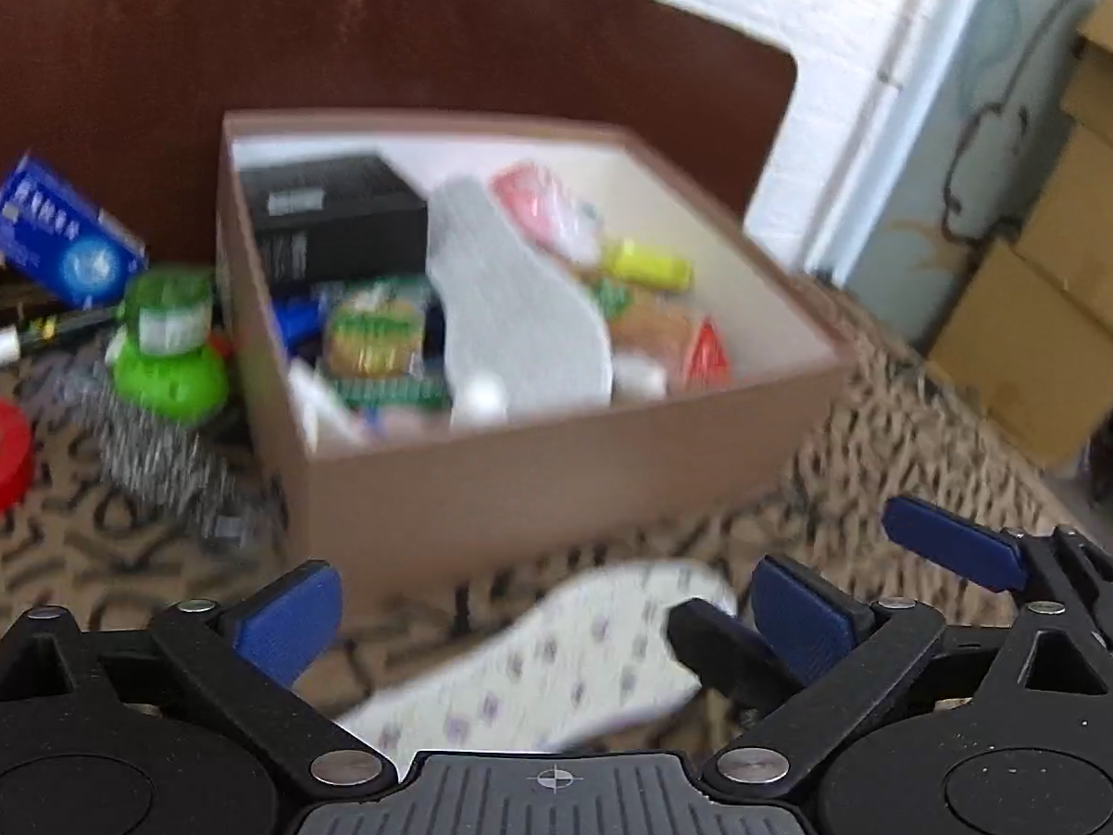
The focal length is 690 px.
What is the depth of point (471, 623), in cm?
29.8
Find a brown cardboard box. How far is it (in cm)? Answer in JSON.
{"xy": [521, 485], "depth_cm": 26.7}
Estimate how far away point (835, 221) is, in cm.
78.9
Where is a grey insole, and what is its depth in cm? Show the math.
Pixel: (511, 299)
Edge pixels: (446, 307), (580, 284)
Size in the image = sqrt((580 - 446)**2 + (307 - 284)**2) = 136 px
Actual size ~ 6.9 cm
Distance from the camera = focal length * actual size / size in the image = 690 * 6.9 / 136 = 35.0 cm
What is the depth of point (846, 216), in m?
0.791
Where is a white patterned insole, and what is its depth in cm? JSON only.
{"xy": [568, 661], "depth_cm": 29.4}
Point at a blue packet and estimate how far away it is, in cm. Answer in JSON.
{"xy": [59, 233], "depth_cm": 32.5}
